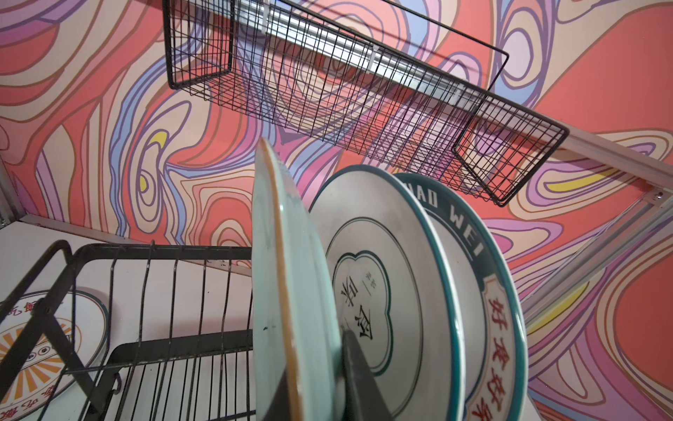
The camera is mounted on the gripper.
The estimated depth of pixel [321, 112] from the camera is 15.9 inches.
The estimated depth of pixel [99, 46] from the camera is 14.2 inches.
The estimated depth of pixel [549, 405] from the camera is 20.6 inches.
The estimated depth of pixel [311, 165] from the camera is 17.8 inches.
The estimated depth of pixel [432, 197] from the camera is 6.5 inches.
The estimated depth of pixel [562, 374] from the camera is 20.3 inches.
